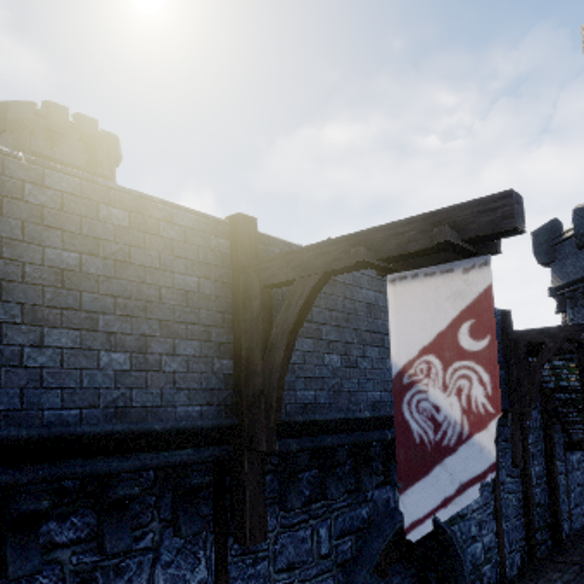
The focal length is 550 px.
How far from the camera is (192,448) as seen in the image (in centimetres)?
613

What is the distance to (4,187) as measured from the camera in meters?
4.82

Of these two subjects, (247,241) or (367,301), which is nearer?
(247,241)

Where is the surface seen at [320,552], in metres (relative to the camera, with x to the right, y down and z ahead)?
(0.43, 4.07, 8.24)

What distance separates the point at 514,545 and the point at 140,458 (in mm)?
12843

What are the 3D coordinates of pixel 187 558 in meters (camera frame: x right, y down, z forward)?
(-1.26, 3.21, 6.21)

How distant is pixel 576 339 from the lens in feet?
47.1

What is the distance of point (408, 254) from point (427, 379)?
4.17ft

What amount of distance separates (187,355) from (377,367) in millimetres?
4289

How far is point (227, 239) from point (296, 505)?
3.88 metres

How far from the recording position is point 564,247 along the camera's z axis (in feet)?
96.3

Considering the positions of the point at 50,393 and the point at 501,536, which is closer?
the point at 50,393

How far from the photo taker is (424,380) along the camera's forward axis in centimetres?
569

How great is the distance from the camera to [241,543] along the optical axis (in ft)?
20.3

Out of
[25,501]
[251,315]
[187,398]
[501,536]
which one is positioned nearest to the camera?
[25,501]

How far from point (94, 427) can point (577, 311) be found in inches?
1130

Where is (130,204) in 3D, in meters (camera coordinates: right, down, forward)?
(-1.73, -0.89, 5.88)

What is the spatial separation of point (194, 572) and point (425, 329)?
155 inches

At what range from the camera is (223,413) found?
21.0 ft

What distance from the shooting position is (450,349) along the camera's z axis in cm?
558

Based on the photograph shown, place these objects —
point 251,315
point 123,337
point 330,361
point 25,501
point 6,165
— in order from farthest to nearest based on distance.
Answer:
point 330,361 → point 251,315 → point 123,337 → point 6,165 → point 25,501

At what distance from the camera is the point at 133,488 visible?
541 centimetres

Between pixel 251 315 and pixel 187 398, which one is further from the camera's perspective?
pixel 251 315
